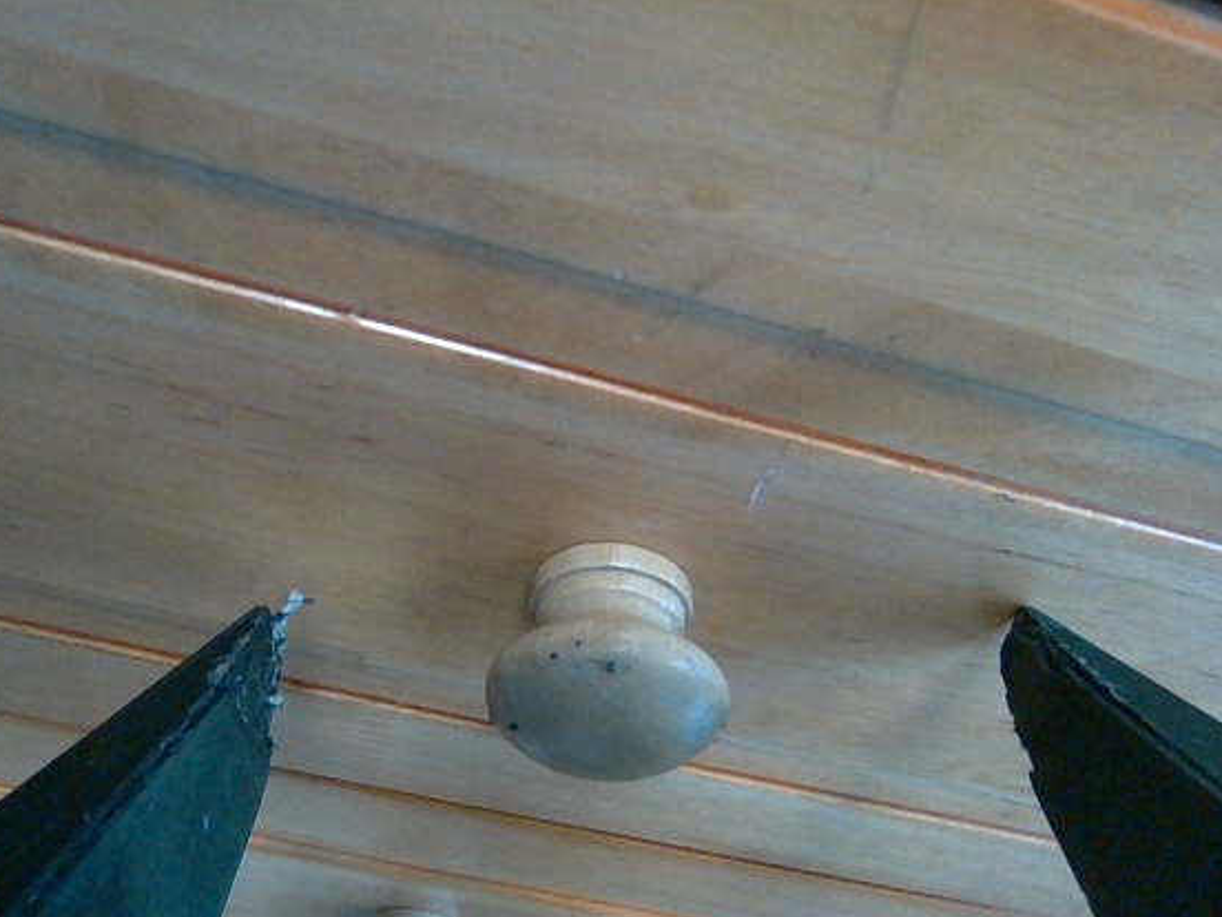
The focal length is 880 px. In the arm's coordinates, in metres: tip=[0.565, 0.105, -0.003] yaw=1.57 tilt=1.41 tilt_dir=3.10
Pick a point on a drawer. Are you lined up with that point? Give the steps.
Drawer: at (510, 399)
Going straight down, the gripper lands at: (624, 629)
Offset right in the image ≈ -0.018 m
Offset up in the image ≈ 0.005 m
Image right, in the arm's axes = (cos(yaw), sin(yaw)) = (cos(1.57), sin(1.57)) = (0.001, 1.000)
Image up, in the arm's axes = (-sin(yaw), cos(yaw)) = (-1.000, 0.001)
Move = offset right × image right + offset up × image up = -0.018 × (0.001, 1.000) + 0.005 × (-1.000, 0.001) = (-0.005, -0.018) m
Goal = tip + move = (0.565, 0.105) + (-0.005, -0.018) = (0.560, 0.087) m
Distance to move = √((-0.005)² + (-0.018)²) = 0.019 m
Lined up (within 0.02 m)? 0.019 < 0.02, so yes
